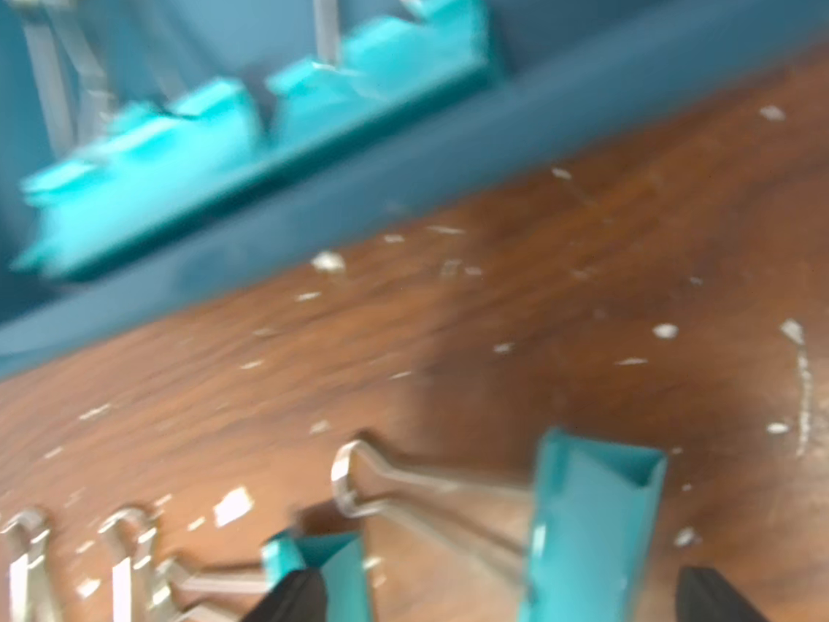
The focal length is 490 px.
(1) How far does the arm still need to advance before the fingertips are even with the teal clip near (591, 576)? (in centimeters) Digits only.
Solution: 0.9
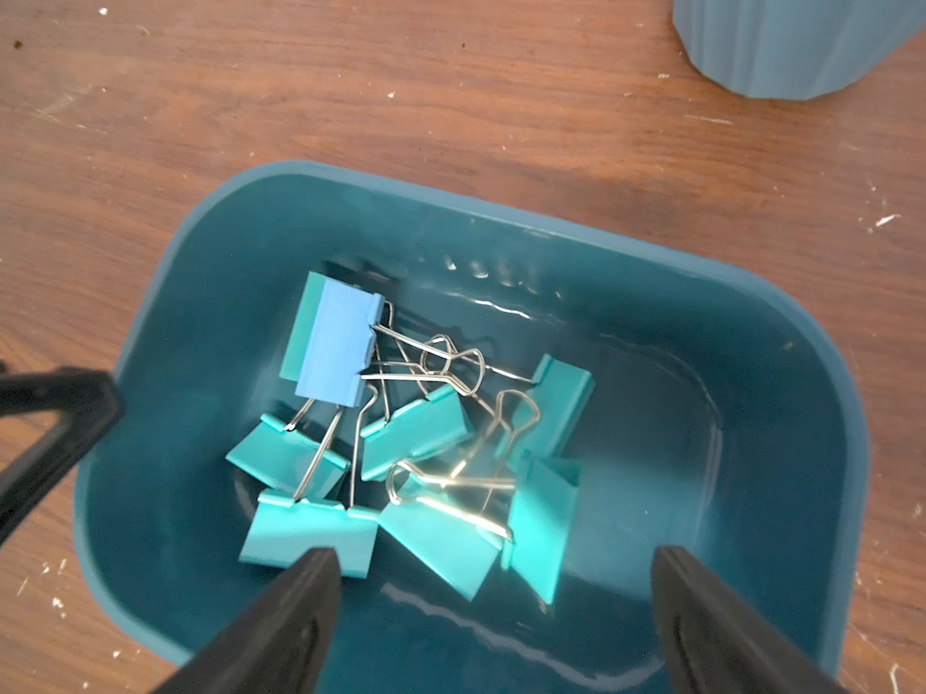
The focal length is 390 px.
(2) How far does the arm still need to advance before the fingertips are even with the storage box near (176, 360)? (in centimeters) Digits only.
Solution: 8.6
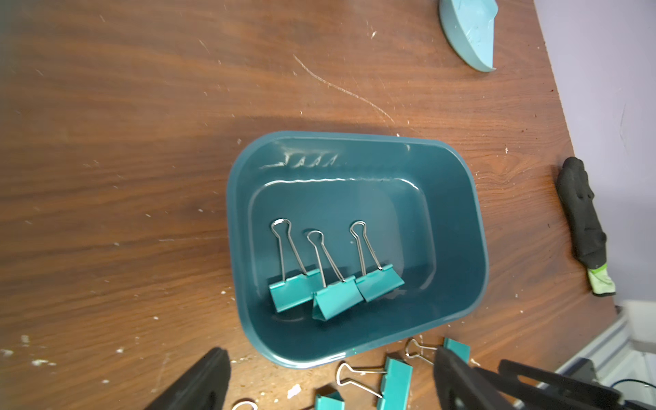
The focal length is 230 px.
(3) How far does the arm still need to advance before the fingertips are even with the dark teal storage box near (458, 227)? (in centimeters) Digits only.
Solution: 16.9
